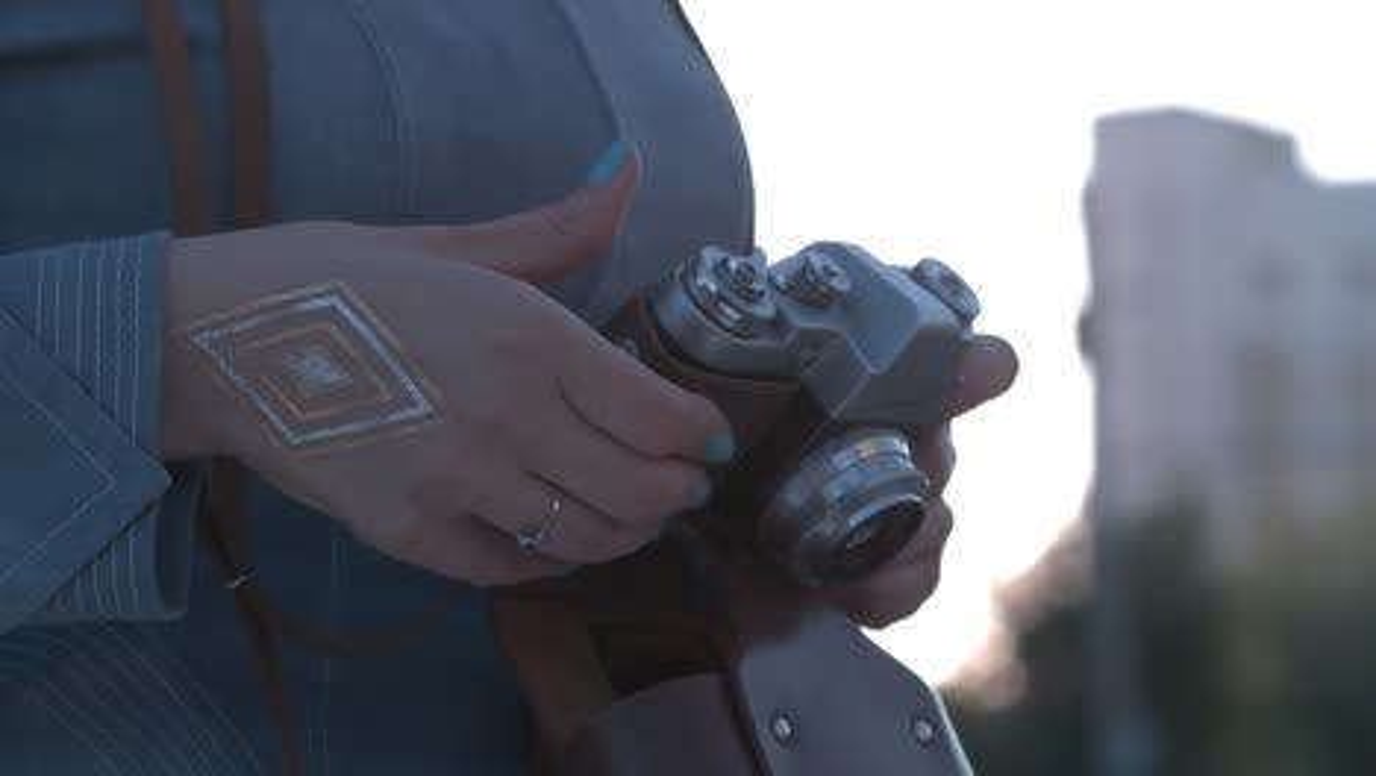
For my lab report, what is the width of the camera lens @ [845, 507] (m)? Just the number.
0.05
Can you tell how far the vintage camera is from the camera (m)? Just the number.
1.47
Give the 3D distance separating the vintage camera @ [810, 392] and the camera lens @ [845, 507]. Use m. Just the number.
0.04
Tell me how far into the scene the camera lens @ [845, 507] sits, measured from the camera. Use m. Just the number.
1.46
